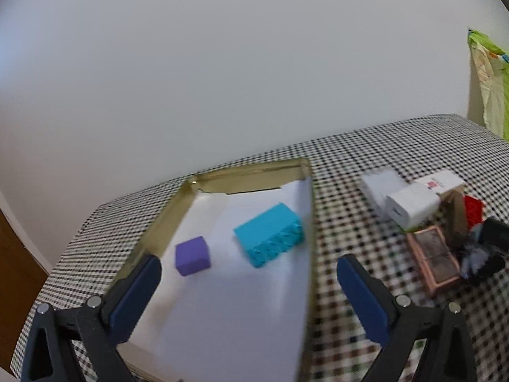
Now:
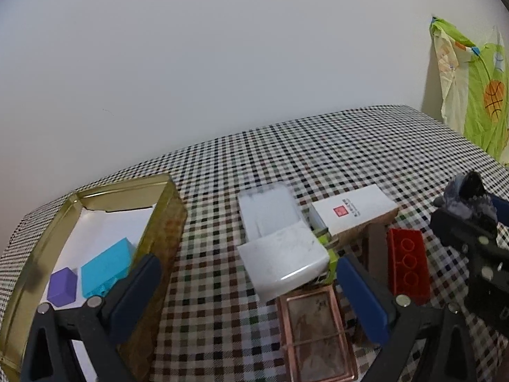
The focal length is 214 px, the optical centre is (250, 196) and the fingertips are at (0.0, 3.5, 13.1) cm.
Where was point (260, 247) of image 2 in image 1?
[401, 193]
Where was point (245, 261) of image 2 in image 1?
[397, 201]
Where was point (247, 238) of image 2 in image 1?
[375, 203]
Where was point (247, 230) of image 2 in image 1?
[374, 197]
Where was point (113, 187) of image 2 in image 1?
[243, 170]
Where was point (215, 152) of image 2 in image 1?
[316, 150]
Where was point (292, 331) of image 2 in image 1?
[423, 251]
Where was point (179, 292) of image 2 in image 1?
[329, 244]
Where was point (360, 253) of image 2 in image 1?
[444, 212]
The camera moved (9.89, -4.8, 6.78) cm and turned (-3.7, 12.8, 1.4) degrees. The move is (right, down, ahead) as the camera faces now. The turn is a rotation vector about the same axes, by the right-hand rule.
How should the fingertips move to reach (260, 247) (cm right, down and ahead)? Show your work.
In image 1: (401, 193)
Lens distortion: too large to triangulate
Depth by eye ≈ 13.2 cm
Right of the camera = (x − centre x) × depth ÷ focal length = (260 − 250) × 13.2 ÷ 214 = 0.6 cm
Down from the camera = (y − centre y) × depth ÷ focal length = (247 − 196) × 13.2 ÷ 214 = 3.1 cm
From the fingertips = (right, down, depth) − fingertips = (0.6, 3.1, 13.2) − (0.0, 3.5, 13.1) = (0.6, -0.4, 0.1) cm
Between the fingers? yes
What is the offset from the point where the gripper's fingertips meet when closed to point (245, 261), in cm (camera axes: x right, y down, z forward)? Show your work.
In image 1: (397, 201)
Lens distortion: too large to triangulate
Depth by eye ≈ 12.6 cm
Right of the camera = (x − centre x) × depth ÷ focal length = (245 − 250) × 12.6 ÷ 214 = -0.3 cm
Down from the camera = (y − centre y) × depth ÷ focal length = (261 − 196) × 12.6 ÷ 214 = 3.8 cm
From the fingertips = (right, down, depth) − fingertips = (-0.3, 3.8, 12.6) − (0.0, 3.5, 13.1) = (-0.3, 0.3, -0.5) cm
Between the fingers? yes
